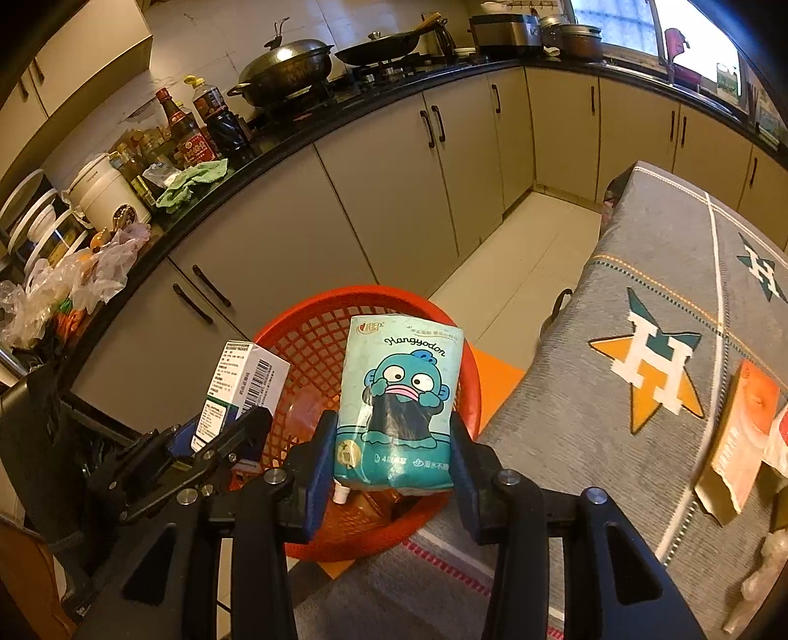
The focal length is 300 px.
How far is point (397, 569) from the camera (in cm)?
12.5
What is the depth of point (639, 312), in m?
0.162
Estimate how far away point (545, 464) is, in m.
0.135
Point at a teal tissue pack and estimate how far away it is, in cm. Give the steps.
Position in the image: (400, 372)
Edge pixels: (340, 399), (452, 408)
Apparent span = sqrt((452 - 340)^2 + (408 - 399)^2) = 112 px
Real span ≈ 4.3 cm
Distance from the camera = focal length * real span / apparent span = 300 * 4.3 / 112 = 11.5 cm
